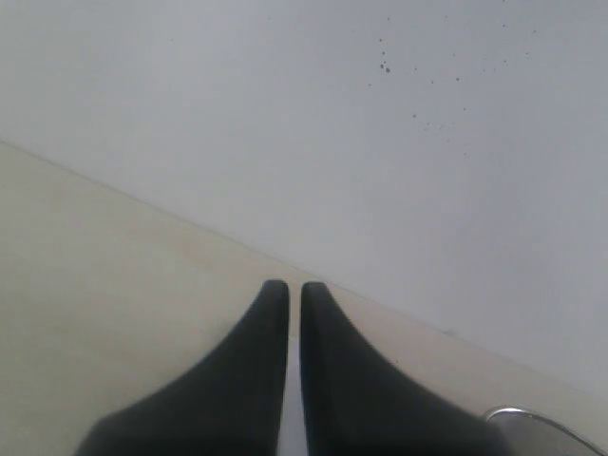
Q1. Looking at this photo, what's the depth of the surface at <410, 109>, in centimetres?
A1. approximately 56.6 centimetres

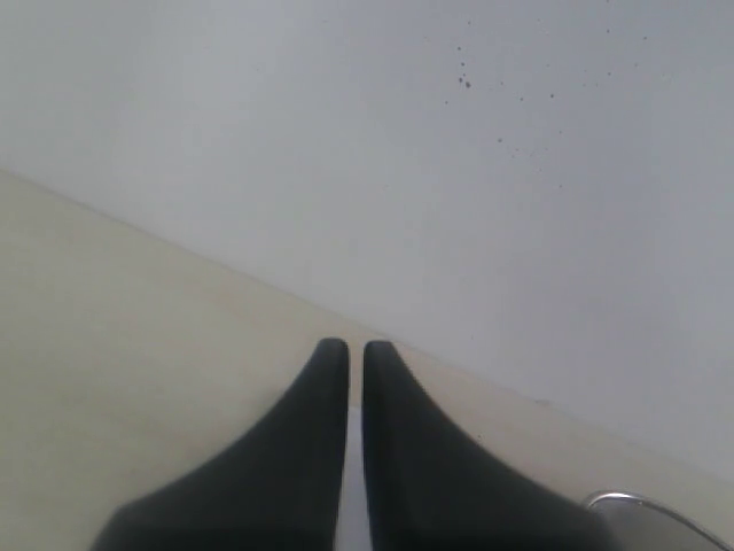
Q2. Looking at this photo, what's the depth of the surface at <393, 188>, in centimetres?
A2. approximately 59.5 centimetres

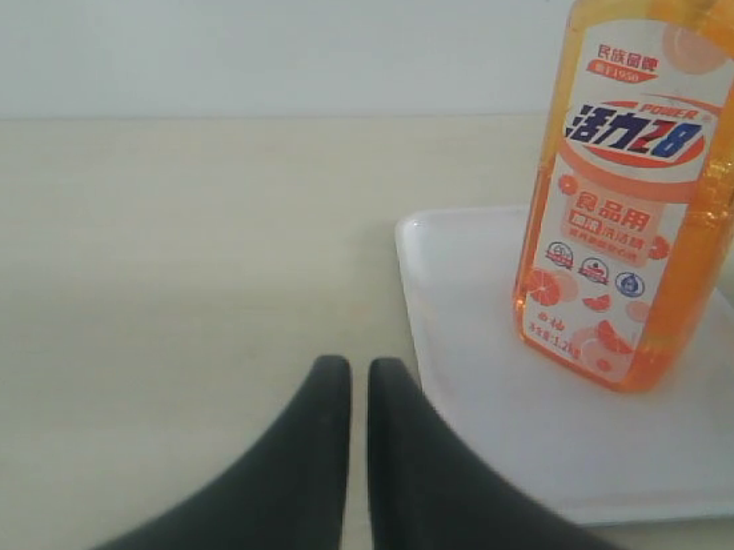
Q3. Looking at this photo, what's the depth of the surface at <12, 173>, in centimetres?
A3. approximately 53.9 centimetres

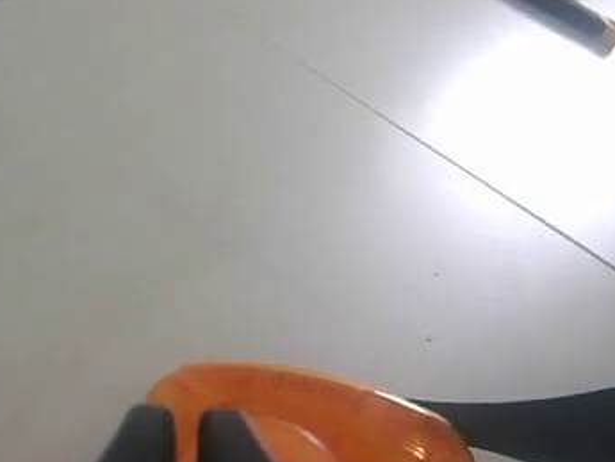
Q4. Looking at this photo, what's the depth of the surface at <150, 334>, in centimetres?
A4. approximately 46.3 centimetres

